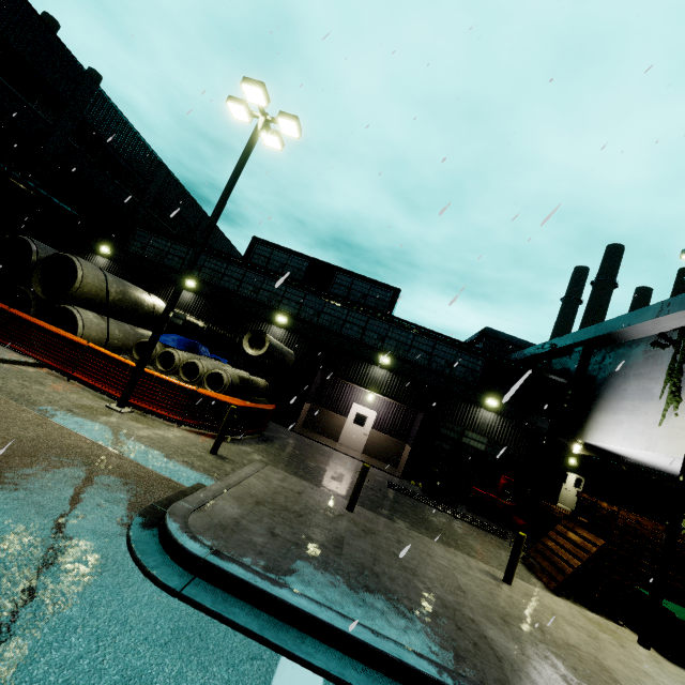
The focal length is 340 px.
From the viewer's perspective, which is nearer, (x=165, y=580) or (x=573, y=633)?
(x=165, y=580)

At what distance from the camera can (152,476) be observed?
6.72 meters

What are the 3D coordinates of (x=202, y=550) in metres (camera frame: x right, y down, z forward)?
(-1.86, 2.77, 4.56)

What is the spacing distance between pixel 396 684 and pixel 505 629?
3.06 m

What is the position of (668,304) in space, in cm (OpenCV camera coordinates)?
(1228, -143, 1291)

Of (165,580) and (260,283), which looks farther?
(260,283)

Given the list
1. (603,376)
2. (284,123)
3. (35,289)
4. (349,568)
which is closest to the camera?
(349,568)

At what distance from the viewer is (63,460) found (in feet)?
19.5

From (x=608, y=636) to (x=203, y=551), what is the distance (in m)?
8.99

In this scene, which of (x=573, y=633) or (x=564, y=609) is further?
(x=564, y=609)

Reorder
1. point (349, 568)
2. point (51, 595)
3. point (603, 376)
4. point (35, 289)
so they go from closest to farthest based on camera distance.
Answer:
point (51, 595)
point (349, 568)
point (35, 289)
point (603, 376)

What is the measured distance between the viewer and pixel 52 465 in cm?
568

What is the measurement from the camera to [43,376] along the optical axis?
32.1 feet

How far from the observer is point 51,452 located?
608cm

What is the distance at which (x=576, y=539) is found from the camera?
10.1 meters

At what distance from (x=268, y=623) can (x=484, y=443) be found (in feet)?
52.2

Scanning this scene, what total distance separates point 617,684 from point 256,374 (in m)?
16.7

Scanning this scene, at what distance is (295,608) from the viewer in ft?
13.9

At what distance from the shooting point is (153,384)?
1012 centimetres

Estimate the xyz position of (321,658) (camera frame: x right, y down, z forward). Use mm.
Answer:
(-237, 3586, 3883)

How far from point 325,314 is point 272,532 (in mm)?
14382

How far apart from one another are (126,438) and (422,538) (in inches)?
300

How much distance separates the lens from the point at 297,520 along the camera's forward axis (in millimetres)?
6785
